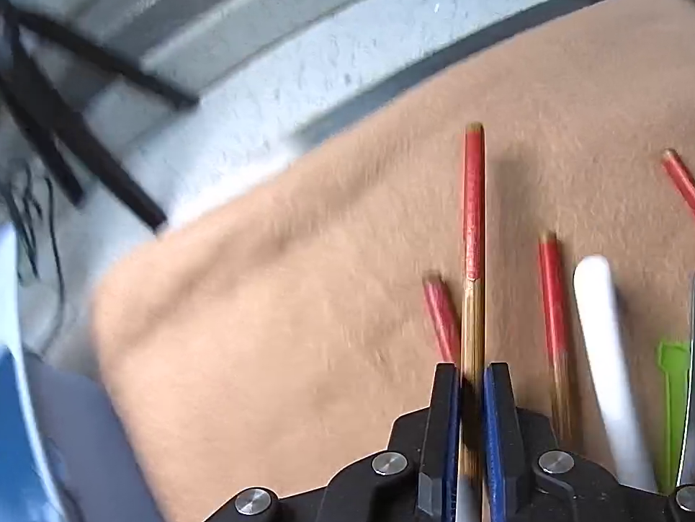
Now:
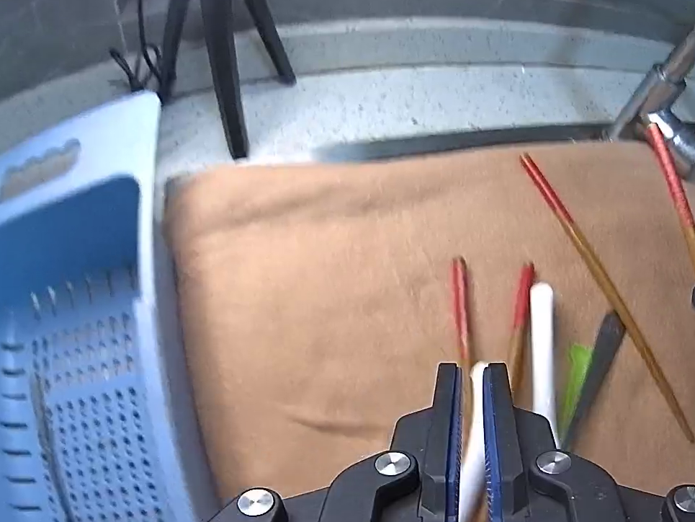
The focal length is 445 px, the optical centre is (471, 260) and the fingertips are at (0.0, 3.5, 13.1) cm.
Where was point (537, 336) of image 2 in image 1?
[592, 347]
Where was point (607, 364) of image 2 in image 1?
out of view
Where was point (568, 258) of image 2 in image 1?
[611, 195]
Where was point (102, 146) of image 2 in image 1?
out of view
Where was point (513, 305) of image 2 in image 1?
[541, 312]
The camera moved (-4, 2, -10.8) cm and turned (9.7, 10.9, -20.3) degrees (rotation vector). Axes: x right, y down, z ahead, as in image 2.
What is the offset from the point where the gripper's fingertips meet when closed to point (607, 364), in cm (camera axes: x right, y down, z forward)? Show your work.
In image 1: out of view, so can't triangulate
Depth ≈ 24.9 cm
Right of the camera ≈ 8.0 cm
Down from the camera ≈ 6.1 cm
Offset = (right, down, depth) − fingertips = (8.0, 6.1, 24.9) − (0.0, 3.5, 13.1) = (8.0, 2.6, 11.8) cm
Would closing now pinch that exact spot? no
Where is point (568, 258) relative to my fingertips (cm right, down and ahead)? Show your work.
In image 1: (611, 195)
Lens distortion: small
Corrected for the turn = (611, 195) rotated by (-9.7, -10.9, 20.3) degrees = (524, 306)
Parallax in y = 306 − 258 = 48 px
Pixels from centre = 306 − 260 = 46 px
Depth = (focal length × move down − pixels from centre × move ahead) / parallax = (445 × 2 − 46 × (-10.8)) / 48 = (890 − (-496.8)) / 48 = 1386.8 / 48 = 28.9 cm
Right of the camera = (x − centre x) × depth / focal length = (568 − 471) × 28.9 / 445 = 6.3 cm
Down from the camera = (y − centre y) × depth / focal length = (258 − 260) × 28.9 / 445 = -0.1 cm
Offset = (right, down, depth) − fingertips = (6.3, -0.1, 28.9) − (0.0, 3.5, 13.1) = (6.3, -3.6, 15.8) cm
Would closing now pinch that exact spot? no
